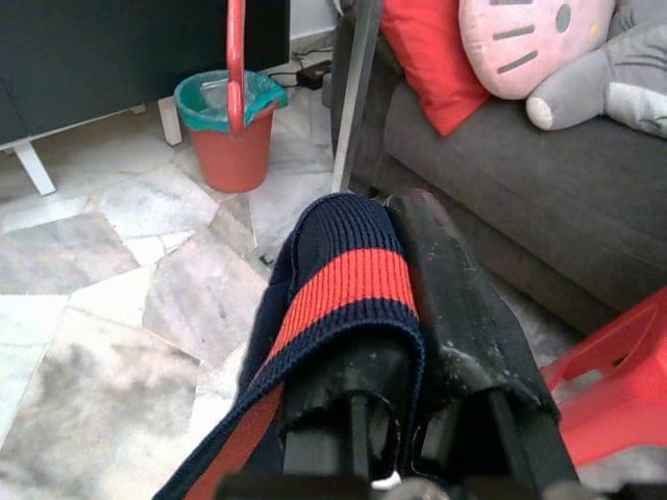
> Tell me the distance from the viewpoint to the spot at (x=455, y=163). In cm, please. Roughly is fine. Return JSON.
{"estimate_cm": 89}
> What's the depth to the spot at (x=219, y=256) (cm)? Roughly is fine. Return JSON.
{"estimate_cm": 104}
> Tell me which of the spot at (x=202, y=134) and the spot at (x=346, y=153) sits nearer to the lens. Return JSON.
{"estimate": "spot at (x=346, y=153)"}
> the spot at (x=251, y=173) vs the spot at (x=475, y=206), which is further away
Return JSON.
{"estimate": "spot at (x=251, y=173)"}
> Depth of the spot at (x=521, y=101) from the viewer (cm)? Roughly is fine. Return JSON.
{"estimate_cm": 82}
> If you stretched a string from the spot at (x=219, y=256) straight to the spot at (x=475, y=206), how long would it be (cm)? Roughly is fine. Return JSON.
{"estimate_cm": 62}
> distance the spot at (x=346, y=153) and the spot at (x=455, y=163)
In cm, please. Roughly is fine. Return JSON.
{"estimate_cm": 34}
